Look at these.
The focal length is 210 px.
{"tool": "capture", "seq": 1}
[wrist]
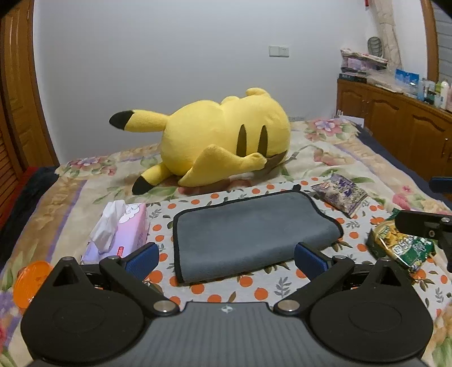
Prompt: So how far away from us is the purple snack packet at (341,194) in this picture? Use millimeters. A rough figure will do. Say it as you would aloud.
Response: four hundred twenty-seven millimetres

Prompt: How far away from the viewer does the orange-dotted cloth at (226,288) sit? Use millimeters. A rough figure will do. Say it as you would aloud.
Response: two hundred ninety-seven millimetres

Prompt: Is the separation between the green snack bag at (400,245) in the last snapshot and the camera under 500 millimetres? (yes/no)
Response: yes

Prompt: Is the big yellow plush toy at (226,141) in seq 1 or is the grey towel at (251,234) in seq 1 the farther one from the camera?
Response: the big yellow plush toy

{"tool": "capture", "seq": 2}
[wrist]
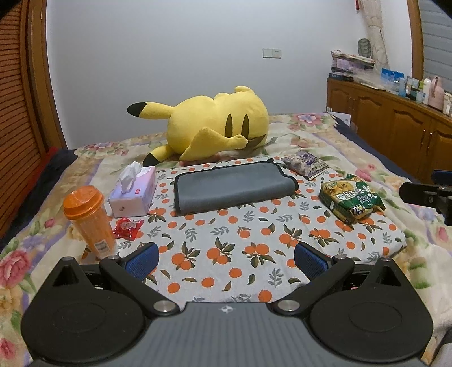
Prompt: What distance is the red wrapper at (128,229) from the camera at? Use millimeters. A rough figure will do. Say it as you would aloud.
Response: four hundred thirteen millimetres

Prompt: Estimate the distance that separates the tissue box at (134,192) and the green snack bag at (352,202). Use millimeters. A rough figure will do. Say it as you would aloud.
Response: four hundred ninety-two millimetres

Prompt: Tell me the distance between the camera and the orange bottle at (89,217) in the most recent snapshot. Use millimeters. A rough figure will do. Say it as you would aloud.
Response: two hundred ninety-three millimetres

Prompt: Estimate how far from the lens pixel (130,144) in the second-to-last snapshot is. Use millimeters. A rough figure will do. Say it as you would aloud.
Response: one thousand five hundred fifteen millimetres

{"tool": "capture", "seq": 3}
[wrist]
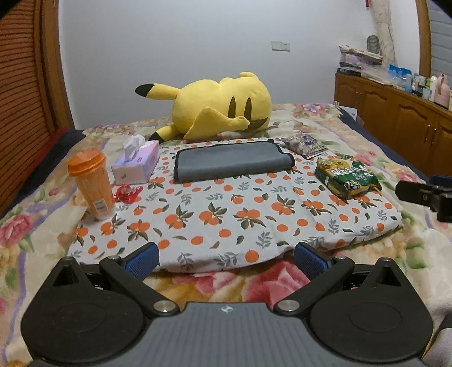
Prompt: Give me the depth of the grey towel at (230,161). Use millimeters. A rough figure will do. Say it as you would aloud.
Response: five hundred twenty-two millimetres

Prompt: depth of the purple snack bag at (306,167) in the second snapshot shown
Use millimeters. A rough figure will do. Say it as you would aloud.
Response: five hundred eighty-one millimetres

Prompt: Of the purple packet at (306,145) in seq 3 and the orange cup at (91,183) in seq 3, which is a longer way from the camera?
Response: the purple packet

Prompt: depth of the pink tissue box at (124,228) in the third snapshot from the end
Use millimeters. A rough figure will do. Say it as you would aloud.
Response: three hundred thirty-five millimetres

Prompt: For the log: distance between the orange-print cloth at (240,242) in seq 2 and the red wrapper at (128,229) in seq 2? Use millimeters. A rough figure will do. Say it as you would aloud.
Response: two hundred thirty-eight millimetres

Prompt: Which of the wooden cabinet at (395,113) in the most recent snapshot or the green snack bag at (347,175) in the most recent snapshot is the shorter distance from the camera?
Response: the green snack bag

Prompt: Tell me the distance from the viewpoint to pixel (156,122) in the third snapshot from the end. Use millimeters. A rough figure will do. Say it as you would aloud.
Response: five hundred sixteen millimetres

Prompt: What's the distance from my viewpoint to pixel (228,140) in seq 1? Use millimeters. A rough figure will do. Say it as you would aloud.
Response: five hundred forty-five millimetres

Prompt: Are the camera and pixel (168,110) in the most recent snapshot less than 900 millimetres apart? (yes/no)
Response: no

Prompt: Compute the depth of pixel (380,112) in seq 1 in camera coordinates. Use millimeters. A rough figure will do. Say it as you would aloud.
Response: one thousand one hundred fifty-three millimetres

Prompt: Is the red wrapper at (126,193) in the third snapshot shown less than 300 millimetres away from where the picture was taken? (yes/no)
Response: no

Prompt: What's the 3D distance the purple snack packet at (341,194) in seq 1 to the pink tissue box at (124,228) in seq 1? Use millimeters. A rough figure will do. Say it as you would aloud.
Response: four hundred fifty-three millimetres

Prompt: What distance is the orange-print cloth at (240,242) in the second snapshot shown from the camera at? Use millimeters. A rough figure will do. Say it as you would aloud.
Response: three hundred ninety millimetres

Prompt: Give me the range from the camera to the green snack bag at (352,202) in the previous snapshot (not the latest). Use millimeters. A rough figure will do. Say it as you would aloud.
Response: four hundred nine millimetres

